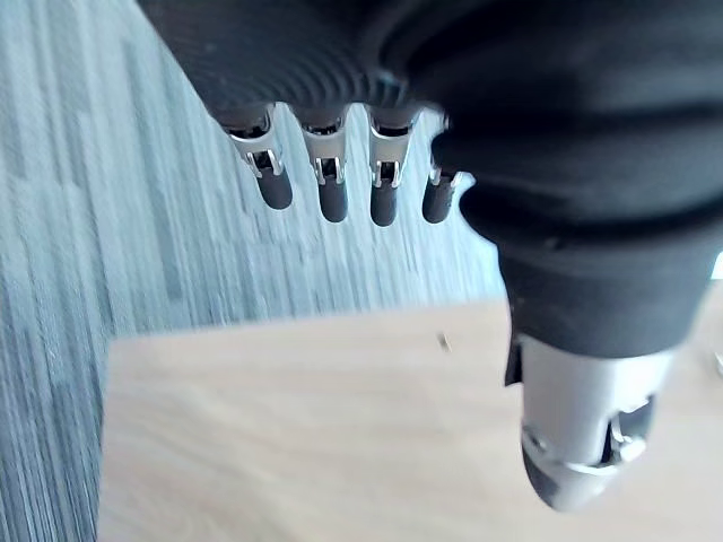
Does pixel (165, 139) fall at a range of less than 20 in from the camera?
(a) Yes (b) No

(b)

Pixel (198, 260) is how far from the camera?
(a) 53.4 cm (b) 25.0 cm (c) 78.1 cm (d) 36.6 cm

(c)

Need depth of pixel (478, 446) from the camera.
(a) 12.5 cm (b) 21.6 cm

(b)

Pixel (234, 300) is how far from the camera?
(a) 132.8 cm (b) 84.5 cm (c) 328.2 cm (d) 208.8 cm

(b)

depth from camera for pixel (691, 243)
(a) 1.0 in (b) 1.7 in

(b)

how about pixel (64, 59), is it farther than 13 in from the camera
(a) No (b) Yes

(b)

